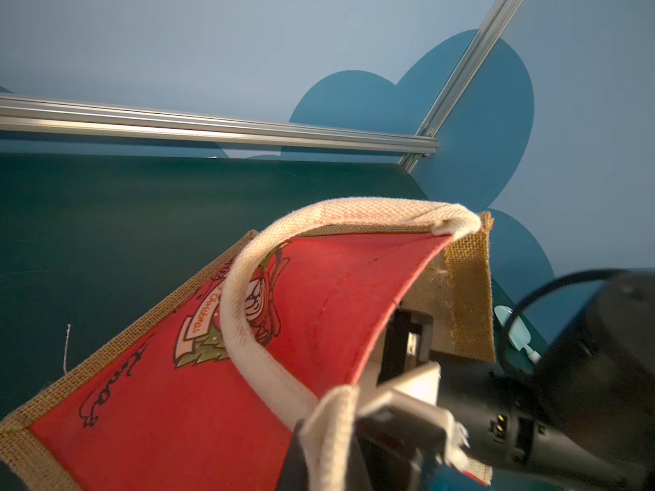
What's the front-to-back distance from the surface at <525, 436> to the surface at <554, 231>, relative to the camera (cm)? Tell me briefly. 47 centimetres farther.
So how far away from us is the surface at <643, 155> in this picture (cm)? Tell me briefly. 50 centimetres from the camera.
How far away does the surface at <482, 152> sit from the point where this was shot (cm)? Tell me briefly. Estimated at 71 centimetres.
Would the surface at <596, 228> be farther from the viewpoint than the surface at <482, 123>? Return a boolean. False
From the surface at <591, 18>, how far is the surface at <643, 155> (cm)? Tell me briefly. Somewhere around 25 centimetres.
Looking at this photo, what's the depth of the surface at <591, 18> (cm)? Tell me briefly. Somewhere near 53 centimetres.
